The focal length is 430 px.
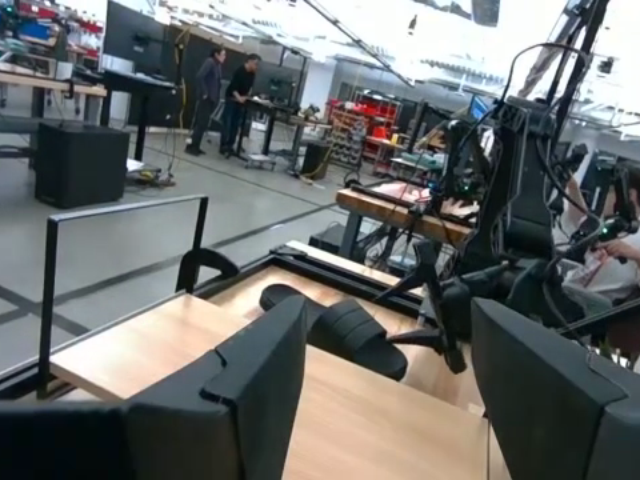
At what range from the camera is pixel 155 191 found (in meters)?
4.176

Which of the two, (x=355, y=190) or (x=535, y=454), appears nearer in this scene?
(x=535, y=454)

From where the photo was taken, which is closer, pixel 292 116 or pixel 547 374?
pixel 547 374

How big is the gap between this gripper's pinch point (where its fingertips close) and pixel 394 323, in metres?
0.672

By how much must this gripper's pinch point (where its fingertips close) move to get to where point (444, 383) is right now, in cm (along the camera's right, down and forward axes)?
(16.1, 18.7, 49.9)

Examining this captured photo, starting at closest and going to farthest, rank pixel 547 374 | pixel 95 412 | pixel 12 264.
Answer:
pixel 95 412 < pixel 547 374 < pixel 12 264

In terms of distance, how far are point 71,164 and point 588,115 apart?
4.899 meters

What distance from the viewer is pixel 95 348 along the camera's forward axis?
1.455 ft

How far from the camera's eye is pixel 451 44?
191.58 inches

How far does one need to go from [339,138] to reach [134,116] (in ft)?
7.722

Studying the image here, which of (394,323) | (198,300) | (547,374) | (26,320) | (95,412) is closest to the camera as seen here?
(95,412)

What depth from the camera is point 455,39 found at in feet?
15.865

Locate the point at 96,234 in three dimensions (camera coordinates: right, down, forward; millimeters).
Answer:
(-1504, -40, 3050)

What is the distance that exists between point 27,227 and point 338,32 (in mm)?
3951

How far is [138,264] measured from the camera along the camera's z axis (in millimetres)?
2757

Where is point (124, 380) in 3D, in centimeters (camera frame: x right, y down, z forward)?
(-17.8, 12.9, 40.8)

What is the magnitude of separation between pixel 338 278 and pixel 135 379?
489 millimetres

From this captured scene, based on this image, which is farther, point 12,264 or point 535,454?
point 12,264

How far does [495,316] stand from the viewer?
88mm

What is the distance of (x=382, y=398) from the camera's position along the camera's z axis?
0.472 meters

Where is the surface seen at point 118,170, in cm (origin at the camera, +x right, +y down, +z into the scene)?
(-164.0, -57.2, 366.8)

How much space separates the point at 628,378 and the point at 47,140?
12.515 ft

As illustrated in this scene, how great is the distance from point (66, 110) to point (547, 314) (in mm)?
4134

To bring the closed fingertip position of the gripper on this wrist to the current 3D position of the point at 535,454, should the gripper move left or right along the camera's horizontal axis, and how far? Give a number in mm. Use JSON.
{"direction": "right", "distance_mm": 18}

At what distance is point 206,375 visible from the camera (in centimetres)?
6.7

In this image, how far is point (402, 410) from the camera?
1.504ft

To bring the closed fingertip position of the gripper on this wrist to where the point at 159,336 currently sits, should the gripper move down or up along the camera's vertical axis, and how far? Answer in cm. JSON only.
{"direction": "down", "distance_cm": 8.5}
